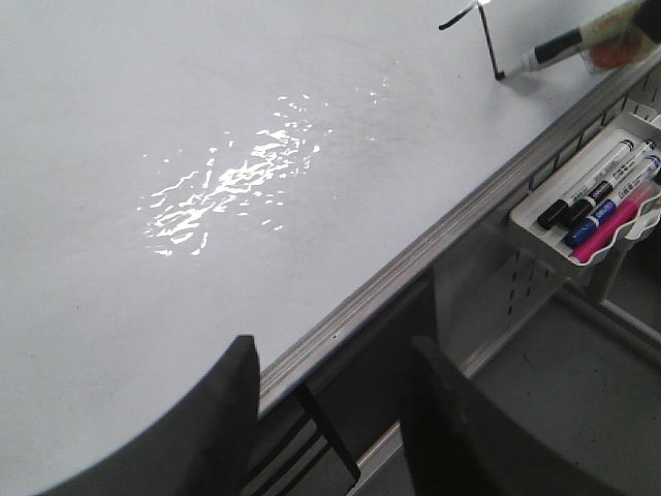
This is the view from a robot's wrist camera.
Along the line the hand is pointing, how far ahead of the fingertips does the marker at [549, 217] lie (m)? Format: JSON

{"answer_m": 0.376}

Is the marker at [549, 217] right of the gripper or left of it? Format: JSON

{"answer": "right"}

